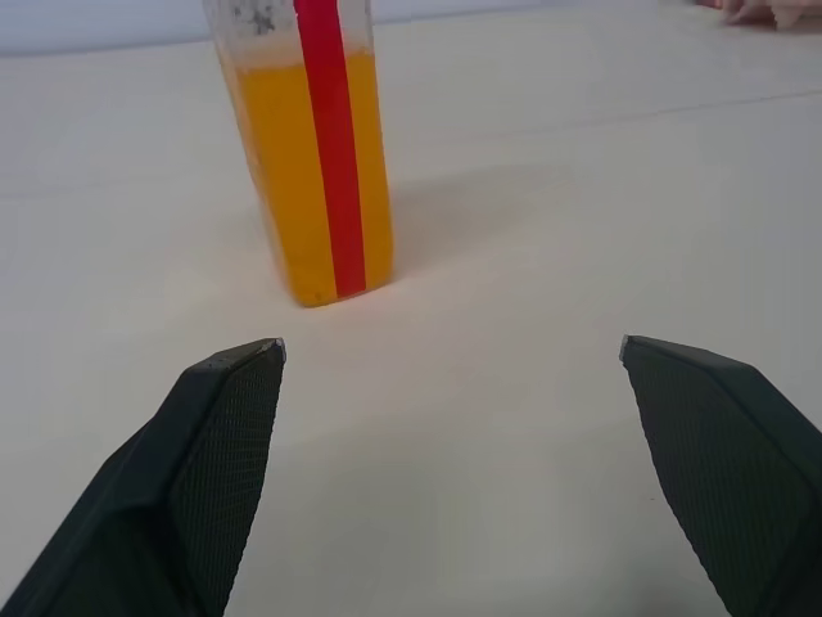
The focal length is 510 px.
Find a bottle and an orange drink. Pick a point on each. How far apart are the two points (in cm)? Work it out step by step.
Bottle: at (316, 153), depth ≈ 16.7 cm
Orange drink: at (308, 179), depth ≈ 17.1 cm
Gap across the image ≈ 0.8 cm
Depth gap = 17.1 - 16.7 = 0.4 cm
Straight-line distance = sqrt(gap across the image^2 + depth gap^2) = sqrt(0.8^2 + 0.4^2) = 0.9 cm
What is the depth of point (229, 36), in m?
0.142
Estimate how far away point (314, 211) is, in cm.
17.8
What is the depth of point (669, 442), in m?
0.086
